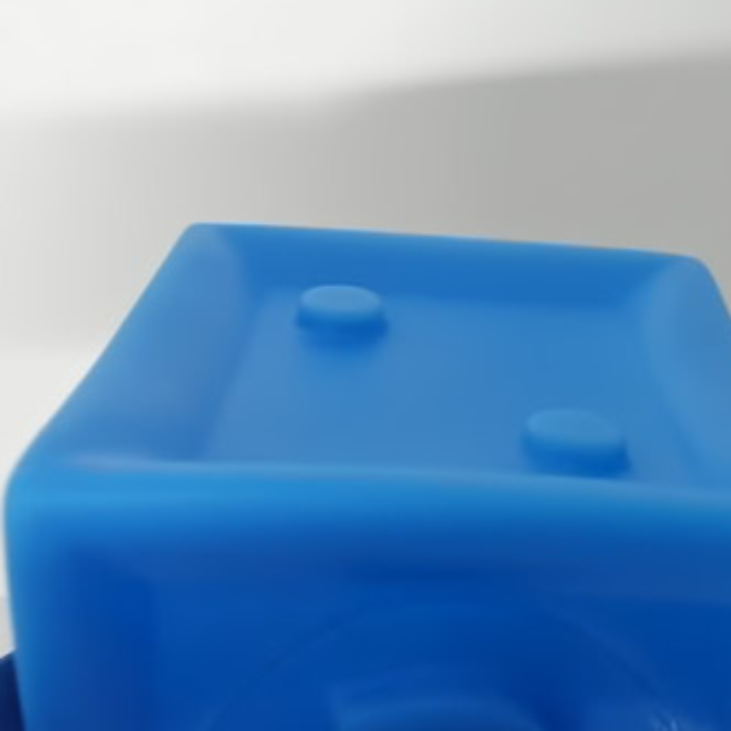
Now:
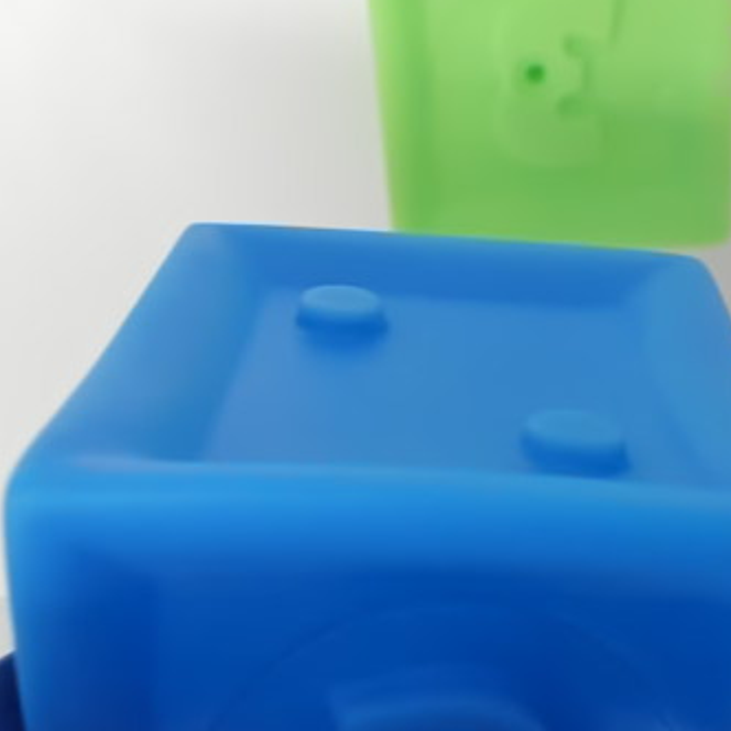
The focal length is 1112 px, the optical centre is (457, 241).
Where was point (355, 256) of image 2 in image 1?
moved
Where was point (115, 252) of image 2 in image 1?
out of view
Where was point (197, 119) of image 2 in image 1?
out of view
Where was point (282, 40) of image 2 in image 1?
out of view
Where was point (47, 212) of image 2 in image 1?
out of view
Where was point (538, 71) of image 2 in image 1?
out of view
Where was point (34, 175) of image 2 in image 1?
out of view
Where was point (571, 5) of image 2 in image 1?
out of view
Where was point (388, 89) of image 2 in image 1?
out of view
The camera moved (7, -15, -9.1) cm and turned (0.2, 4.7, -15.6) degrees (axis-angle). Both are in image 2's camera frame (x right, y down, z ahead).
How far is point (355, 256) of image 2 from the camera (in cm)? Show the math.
Same point in image 1: it moved, so can't triangulate
Depth ≈ 10.7 cm
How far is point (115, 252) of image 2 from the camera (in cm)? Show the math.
Same point in image 1: out of view, so can't triangulate
Depth ≈ 22.8 cm
